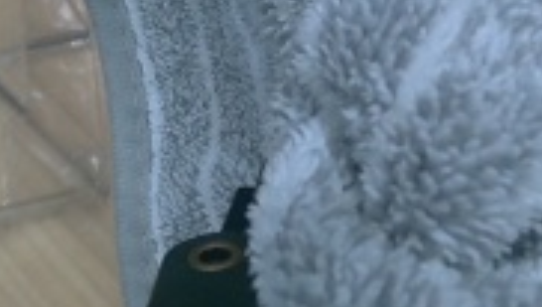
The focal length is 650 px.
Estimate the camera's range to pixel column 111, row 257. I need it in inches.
Approximately 10.4 in
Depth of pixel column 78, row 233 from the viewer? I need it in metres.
Approximately 0.269 m
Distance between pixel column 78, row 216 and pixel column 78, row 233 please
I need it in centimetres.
Approximately 0.7 cm
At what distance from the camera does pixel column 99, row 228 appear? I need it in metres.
Approximately 0.269 m
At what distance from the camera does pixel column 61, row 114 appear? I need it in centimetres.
Approximately 28.9 cm
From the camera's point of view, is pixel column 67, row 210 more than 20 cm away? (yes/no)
Yes
